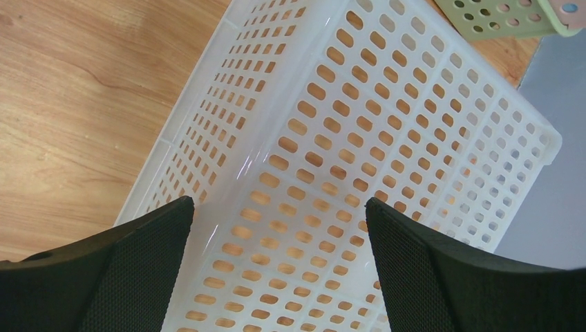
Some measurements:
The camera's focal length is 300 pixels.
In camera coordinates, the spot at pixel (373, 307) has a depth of 185 mm.
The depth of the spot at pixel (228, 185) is 128 mm.
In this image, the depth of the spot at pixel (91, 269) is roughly 74 mm.
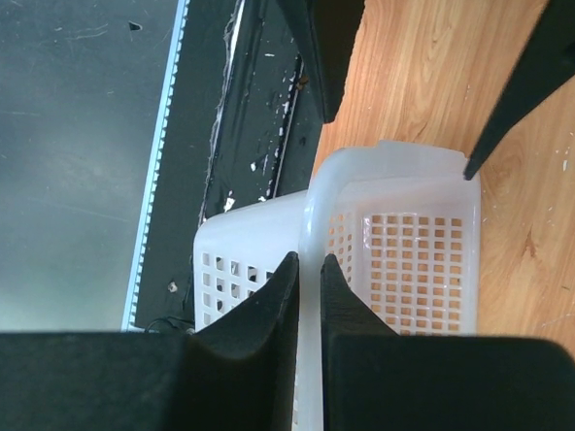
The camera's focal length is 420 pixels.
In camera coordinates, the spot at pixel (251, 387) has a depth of 51 mm.
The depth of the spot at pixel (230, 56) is 397 mm.
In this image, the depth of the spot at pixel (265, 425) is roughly 64 mm.
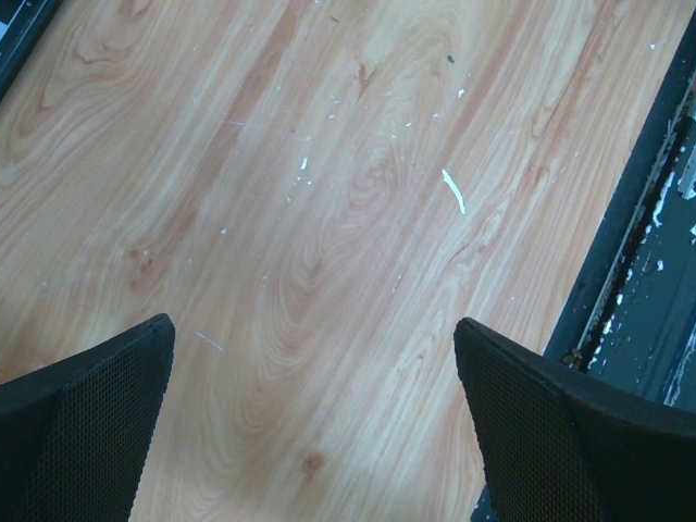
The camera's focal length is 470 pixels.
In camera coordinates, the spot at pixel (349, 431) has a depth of 309 mm.
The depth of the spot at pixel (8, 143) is 278 mm.
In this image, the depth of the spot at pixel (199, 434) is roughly 290 mm.
